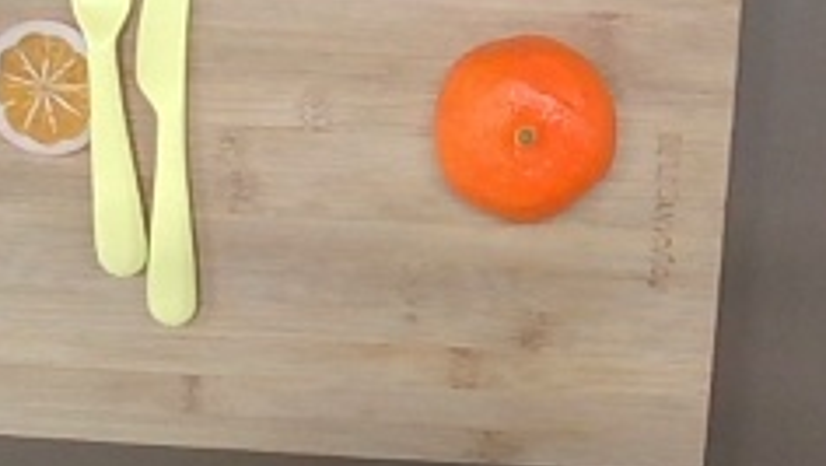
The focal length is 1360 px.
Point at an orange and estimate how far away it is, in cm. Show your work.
Pixel: (526, 117)
Opposite edges: (525, 36), (525, 218)
Apparent span = 218 − 36 = 182 px
True span ≈ 7.2 cm
Depth = focal length × true span / apparent span = 1360 × 7.2 / 182 = 53.8 cm
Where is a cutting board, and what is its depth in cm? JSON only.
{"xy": [379, 320], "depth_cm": 60.5}
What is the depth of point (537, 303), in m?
0.602
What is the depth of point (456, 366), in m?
0.609
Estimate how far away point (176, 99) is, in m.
0.583
